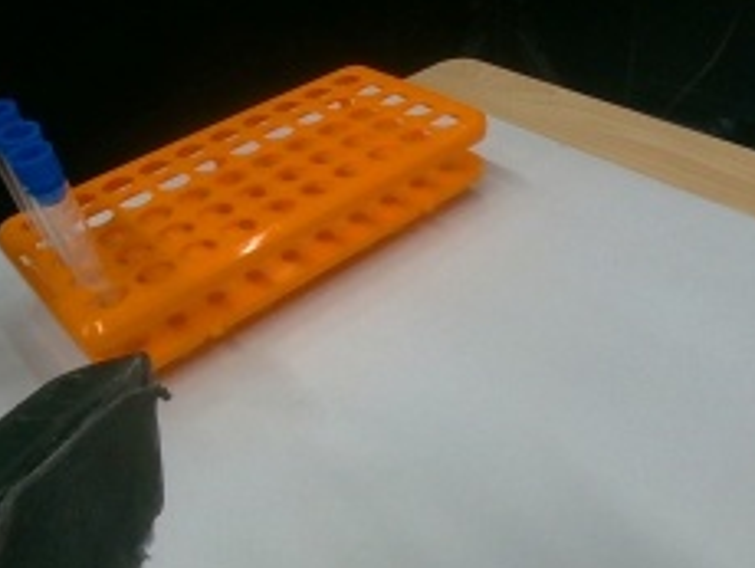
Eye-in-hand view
the orange rack measured length	24 cm
range to the orange rack	35 cm
